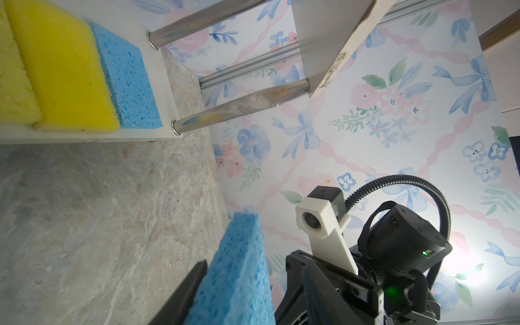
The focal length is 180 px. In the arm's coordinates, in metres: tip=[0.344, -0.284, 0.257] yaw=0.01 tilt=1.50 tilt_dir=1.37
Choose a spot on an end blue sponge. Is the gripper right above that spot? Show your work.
End blue sponge: pixel (122, 58)
Where the gripper would land: left of the image
Gap right in the image: about -0.103 m (measured in the arm's xy plane; from this camera angle, the point appears right of the landing spot)
Gap up in the image: about 0.248 m
Image right, in the arm's axes = (cos(yaw), sin(yaw)) = (cos(0.01), sin(0.01)) = (1.000, 0.010)
Image up, in the arm's axes = (-sin(yaw), cos(yaw)) = (-0.010, 1.000)
Move = gap right * image right + gap up * image up = -0.103 * (1.000, 0.010) + 0.248 * (-0.010, 1.000) = (-0.105, 0.247) m
Goal = tip + move = (0.344, -0.284) + (-0.105, 0.247) = (0.239, -0.037) m
Length of the move = sqrt((-0.105)^2 + 0.247^2) = 0.268 m
Lined up (within 0.02 m)? 0.268 >= 0.02, so no
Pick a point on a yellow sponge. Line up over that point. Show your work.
Yellow sponge: pixel (55, 38)
Where the gripper would land: left of the image
Gap right in the image: about -0.132 m (measured in the arm's xy plane; from this camera angle, the point appears right of the landing spot)
Gap up in the image: about 0.168 m
Image right, in the arm's axes = (cos(yaw), sin(yaw)) = (cos(0.01), sin(0.01)) = (1.000, 0.010)
Image up, in the arm's axes = (-sin(yaw), cos(yaw)) = (-0.010, 1.000)
Move = gap right * image right + gap up * image up = -0.132 * (1.000, 0.010) + 0.168 * (-0.010, 1.000) = (-0.134, 0.167) m
Goal = tip + move = (0.344, -0.284) + (-0.134, 0.167) = (0.210, -0.117) m
Length of the move = sqrt((-0.134)^2 + 0.167^2) = 0.214 m
Lined up before moving (within 0.02 m)? 0.214 >= 0.02, so no
